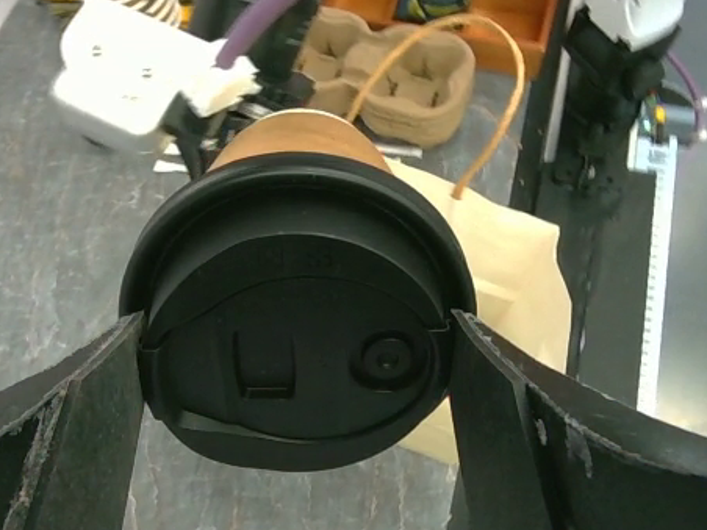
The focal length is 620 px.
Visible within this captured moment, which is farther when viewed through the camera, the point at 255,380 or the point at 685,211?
the point at 685,211

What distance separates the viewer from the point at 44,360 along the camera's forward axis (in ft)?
2.002

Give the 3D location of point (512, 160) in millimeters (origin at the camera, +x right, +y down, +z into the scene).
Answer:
(169, -113, 669)

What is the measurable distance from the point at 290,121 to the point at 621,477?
0.149 meters

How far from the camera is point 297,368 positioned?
0.144 metres

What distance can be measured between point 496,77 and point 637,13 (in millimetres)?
216

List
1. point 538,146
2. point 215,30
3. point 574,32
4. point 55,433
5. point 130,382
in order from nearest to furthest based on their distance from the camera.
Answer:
point 55,433 < point 130,382 < point 215,30 < point 574,32 < point 538,146

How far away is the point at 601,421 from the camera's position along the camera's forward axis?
0.282ft

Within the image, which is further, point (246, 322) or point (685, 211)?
point (685, 211)

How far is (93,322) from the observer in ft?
2.045

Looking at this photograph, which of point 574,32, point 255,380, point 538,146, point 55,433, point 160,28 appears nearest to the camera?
point 55,433

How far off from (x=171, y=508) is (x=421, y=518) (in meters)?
0.225

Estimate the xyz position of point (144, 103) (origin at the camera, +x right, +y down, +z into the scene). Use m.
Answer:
(-0.073, -0.056, 0.207)

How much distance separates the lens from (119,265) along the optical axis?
2.124 feet

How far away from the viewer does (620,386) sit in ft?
1.872

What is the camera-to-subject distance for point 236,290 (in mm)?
132

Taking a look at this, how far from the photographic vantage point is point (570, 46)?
590 millimetres

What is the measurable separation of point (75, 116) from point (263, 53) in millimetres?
98

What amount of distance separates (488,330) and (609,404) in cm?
4.0

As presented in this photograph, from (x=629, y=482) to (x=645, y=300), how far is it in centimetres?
58.5

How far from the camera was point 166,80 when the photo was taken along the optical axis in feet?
0.689

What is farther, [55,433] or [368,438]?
[368,438]

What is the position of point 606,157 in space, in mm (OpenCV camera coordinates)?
(259, -112, 649)
